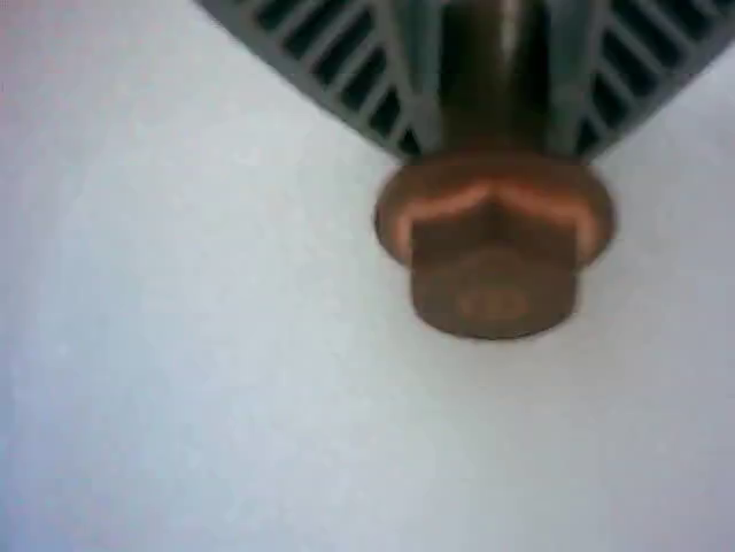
What distance separates the spot at pixel (462,476) from the camera? Measure in inches.
~6.3 inches
Looking at this photo, is the spot at pixel (248,393) or the spot at pixel (184,69) farther from where the picture was taken?
The spot at pixel (248,393)
Is it the case that the spot at pixel (338,512) lies farther from the camera than the spot at pixel (211,62)?
Yes
camera to the spot at pixel (80,401) distance pls
Measure in inches.
~6.1 inches
